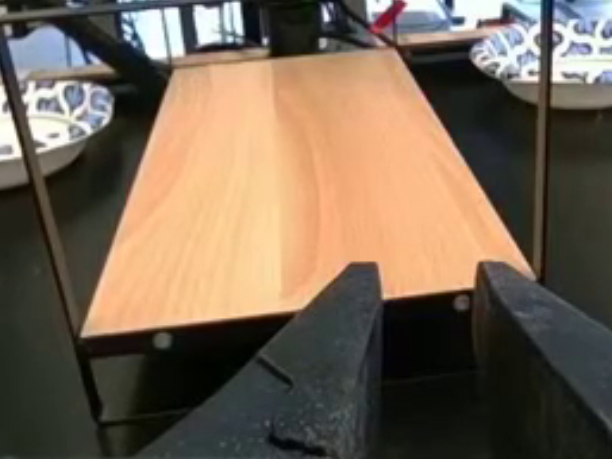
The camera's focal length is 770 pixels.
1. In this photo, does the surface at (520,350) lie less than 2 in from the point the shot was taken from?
no
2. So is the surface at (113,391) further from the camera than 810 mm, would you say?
no
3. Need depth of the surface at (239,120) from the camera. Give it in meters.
I'd estimate 0.552 m.
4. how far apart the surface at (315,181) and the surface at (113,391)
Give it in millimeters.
Approximately 158 mm.
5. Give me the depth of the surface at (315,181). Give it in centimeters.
The camera is 45.2 cm from the surface at (315,181).
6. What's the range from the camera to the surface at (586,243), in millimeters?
457 mm.
